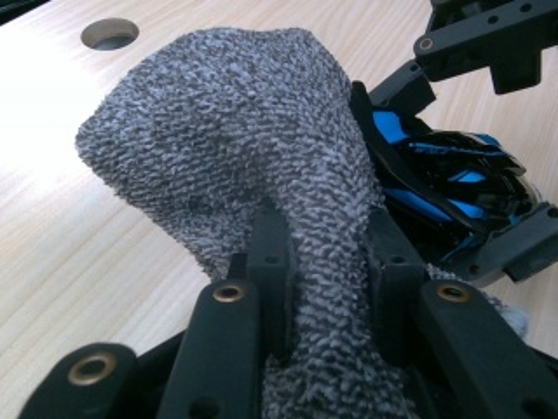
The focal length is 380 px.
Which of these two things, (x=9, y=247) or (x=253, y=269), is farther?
(x=9, y=247)

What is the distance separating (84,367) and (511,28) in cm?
16.3

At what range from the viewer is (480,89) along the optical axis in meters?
0.319

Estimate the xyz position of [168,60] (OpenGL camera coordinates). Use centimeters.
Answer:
(-2.9, 3.9, -10.0)

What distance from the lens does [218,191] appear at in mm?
99

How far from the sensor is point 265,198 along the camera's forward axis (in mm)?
96

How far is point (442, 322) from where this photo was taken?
60 mm

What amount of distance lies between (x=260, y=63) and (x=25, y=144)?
236mm

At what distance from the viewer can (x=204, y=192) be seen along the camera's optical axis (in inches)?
3.91

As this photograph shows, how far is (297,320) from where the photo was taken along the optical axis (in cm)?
7.8

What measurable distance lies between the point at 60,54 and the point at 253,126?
0.307 metres

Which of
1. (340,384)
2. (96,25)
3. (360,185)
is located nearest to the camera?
(340,384)

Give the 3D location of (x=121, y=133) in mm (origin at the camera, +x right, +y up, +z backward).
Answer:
(-41, 20, -98)

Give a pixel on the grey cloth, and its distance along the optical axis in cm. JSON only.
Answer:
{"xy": [262, 147], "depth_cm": 9.1}

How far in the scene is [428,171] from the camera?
136mm

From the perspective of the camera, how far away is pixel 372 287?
7.7cm

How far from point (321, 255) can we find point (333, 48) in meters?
0.307

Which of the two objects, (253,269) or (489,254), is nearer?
(253,269)
